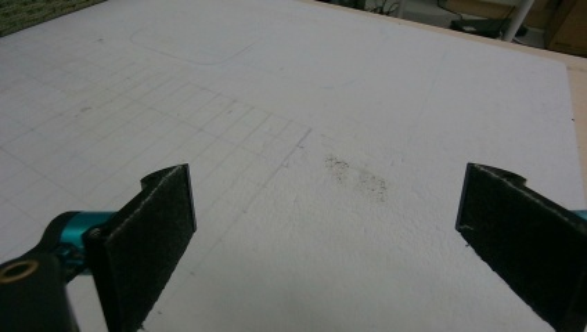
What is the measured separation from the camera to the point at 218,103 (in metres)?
0.273

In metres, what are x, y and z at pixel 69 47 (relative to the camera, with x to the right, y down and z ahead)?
(-0.256, -0.135, 0.343)

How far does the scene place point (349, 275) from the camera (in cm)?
16.5

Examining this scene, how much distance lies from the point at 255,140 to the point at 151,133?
8.5cm

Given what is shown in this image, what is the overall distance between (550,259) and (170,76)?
318 millimetres

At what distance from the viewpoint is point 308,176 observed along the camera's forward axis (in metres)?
0.214

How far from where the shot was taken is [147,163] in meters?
0.220

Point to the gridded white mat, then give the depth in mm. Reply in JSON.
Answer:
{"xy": [277, 104], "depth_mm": 273}

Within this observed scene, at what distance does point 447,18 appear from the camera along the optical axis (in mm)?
2093

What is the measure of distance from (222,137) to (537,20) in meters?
2.500

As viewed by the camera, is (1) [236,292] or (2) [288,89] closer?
(1) [236,292]

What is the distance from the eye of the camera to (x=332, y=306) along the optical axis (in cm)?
15.4

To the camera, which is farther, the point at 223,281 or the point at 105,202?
the point at 105,202

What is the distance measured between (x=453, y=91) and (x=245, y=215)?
23.8cm

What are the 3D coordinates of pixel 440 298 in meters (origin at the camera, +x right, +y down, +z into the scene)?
(0.078, 0.070, 0.158)

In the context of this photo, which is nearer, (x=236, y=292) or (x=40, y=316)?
(x=40, y=316)

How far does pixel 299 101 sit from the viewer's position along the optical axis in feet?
0.909

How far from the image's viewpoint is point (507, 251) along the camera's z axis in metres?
0.077
